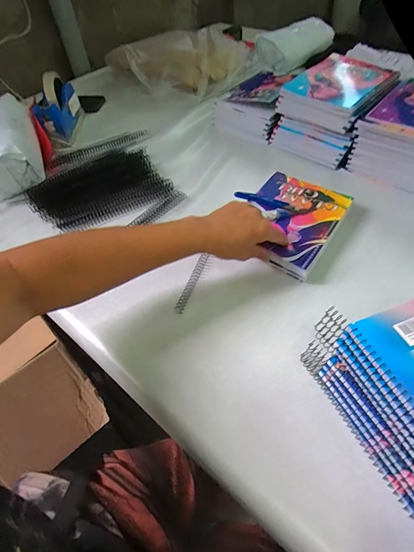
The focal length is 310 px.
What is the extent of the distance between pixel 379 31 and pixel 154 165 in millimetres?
1902

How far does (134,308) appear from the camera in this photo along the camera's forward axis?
43.0 cm

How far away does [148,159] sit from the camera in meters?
0.635

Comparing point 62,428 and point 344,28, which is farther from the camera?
point 344,28

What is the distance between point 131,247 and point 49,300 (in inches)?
3.83

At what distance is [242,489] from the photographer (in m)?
0.317

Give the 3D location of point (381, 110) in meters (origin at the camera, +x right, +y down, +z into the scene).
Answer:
(0.298, -0.281, 0.531)

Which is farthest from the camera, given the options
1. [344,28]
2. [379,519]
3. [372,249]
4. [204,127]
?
[344,28]

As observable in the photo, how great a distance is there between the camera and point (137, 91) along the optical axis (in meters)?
0.833

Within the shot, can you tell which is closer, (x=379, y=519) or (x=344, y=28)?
(x=379, y=519)

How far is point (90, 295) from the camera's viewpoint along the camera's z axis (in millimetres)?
342

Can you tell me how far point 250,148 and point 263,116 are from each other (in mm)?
67

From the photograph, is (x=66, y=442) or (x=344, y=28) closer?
(x=66, y=442)

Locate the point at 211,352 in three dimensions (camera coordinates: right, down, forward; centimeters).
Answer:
(0.5, 9.5, 39.0)

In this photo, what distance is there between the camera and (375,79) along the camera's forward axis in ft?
1.976

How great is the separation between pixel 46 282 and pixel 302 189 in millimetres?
433

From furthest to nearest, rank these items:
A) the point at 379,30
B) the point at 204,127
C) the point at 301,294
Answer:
the point at 379,30
the point at 204,127
the point at 301,294

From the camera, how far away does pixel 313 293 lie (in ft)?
1.448

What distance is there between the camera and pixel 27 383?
1.678 ft

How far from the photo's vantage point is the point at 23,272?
0.286m

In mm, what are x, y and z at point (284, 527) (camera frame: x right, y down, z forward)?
(74, 239, 297)

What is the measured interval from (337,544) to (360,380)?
144 mm

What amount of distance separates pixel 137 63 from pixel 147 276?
2.216 feet
